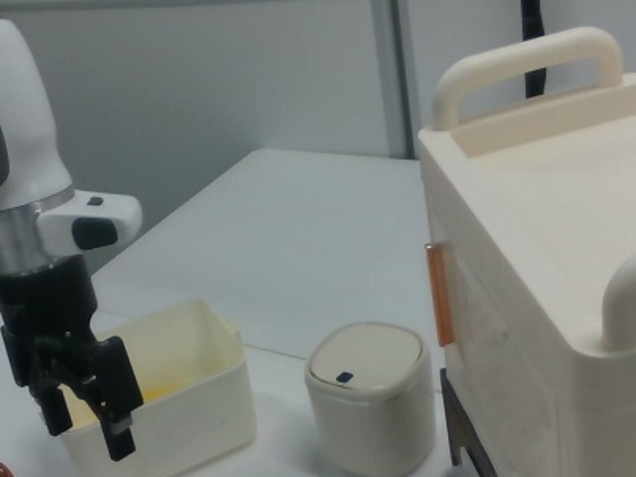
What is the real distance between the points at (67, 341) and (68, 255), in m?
0.066
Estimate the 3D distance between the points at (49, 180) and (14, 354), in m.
0.180
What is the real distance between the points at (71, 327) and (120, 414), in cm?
7.6
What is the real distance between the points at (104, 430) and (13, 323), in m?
0.109
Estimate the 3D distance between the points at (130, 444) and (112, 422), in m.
0.027
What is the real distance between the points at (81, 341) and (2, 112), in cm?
18.2
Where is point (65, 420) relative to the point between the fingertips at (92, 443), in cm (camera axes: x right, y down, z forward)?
-2.8, -1.6, 3.2
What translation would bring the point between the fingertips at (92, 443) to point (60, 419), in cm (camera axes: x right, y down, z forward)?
-3.1, -1.7, 2.8
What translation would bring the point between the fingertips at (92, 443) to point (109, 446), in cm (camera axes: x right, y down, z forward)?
2.0, -0.3, -4.7
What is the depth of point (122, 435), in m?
0.752
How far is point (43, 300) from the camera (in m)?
0.716
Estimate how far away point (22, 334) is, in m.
0.729
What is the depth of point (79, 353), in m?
0.733
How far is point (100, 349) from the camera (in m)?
0.715
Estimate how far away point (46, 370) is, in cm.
78.1
